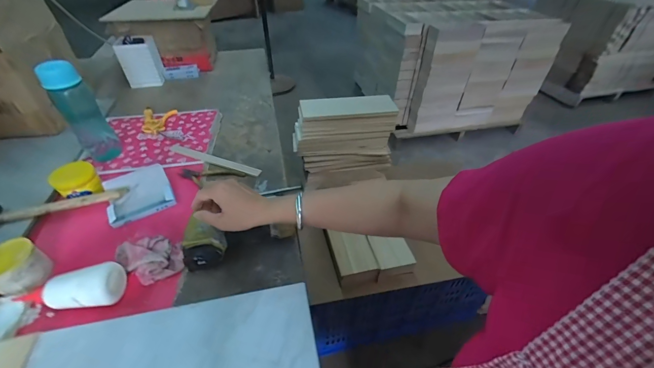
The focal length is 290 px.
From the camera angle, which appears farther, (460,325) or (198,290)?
(460,325)

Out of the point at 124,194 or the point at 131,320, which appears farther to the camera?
the point at 124,194

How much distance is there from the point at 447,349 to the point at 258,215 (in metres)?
0.92

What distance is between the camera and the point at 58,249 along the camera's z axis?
0.54 meters

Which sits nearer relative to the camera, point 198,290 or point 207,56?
point 198,290

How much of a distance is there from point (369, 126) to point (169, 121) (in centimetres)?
61.3

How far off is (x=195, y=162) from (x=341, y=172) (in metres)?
0.43

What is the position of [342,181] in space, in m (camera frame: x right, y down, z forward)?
(0.052, -0.009, 0.959)

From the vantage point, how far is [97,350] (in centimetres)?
39.2

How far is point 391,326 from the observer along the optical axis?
38.38 inches

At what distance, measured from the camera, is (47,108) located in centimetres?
76.5

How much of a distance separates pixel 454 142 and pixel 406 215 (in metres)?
1.77

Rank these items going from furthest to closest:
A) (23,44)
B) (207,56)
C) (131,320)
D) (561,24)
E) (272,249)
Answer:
(561,24)
(207,56)
(23,44)
(272,249)
(131,320)

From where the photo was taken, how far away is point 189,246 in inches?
18.69

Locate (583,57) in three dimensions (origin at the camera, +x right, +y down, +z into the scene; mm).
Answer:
(1768, -871, 1972)

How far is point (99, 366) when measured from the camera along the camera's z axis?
14.90 inches

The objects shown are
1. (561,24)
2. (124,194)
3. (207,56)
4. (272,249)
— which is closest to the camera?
(272,249)

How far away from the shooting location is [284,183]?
0.68m

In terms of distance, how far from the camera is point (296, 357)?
0.40 m

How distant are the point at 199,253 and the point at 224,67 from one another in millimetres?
1008

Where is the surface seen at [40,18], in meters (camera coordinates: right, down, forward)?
(-0.780, -0.451, 0.779)

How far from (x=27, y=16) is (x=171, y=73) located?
421mm

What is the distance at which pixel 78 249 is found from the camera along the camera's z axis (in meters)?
0.55
